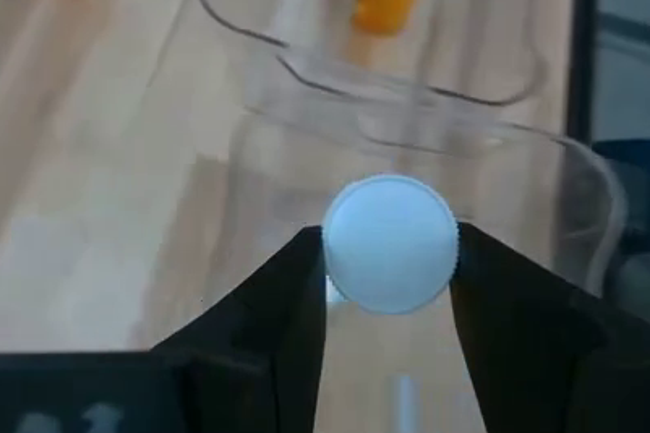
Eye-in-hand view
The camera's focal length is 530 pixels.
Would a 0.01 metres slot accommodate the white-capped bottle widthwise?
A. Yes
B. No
B. No
